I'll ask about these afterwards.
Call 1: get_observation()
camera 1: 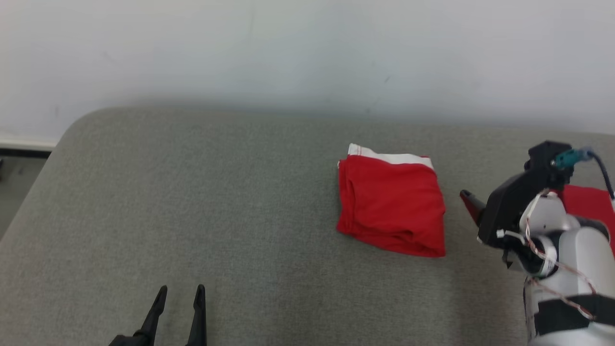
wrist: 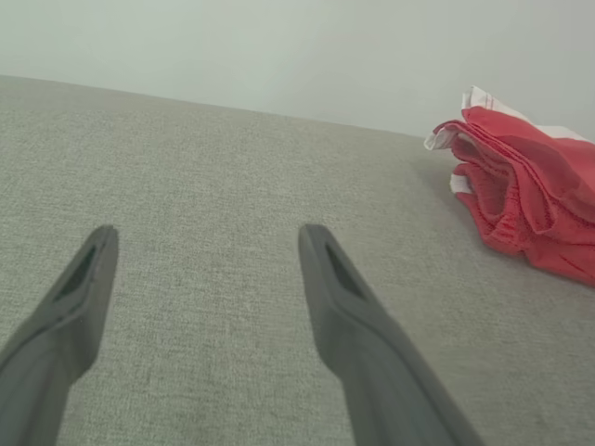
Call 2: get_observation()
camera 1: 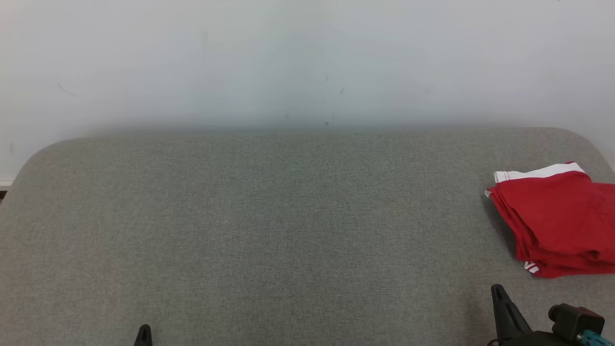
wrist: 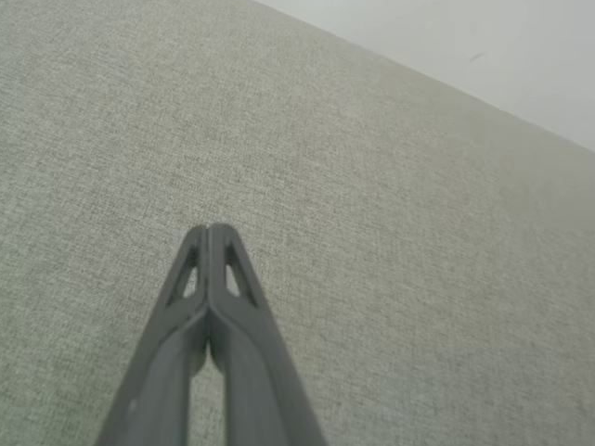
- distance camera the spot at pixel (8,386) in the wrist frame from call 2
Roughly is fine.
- 12 centimeters
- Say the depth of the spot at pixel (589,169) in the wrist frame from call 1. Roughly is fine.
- 37 centimeters
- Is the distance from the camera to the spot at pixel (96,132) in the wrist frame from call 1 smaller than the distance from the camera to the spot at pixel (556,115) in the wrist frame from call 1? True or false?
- true
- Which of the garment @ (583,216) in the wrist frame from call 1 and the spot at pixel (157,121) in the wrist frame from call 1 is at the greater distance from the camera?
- the spot at pixel (157,121) in the wrist frame from call 1
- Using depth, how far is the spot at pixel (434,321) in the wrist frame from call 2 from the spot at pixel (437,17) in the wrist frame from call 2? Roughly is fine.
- 50 centimeters
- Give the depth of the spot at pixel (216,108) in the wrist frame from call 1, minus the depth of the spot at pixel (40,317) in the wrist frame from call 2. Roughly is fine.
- 30 centimeters
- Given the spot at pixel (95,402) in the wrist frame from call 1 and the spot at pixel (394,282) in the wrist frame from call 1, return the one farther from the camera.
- the spot at pixel (394,282) in the wrist frame from call 1
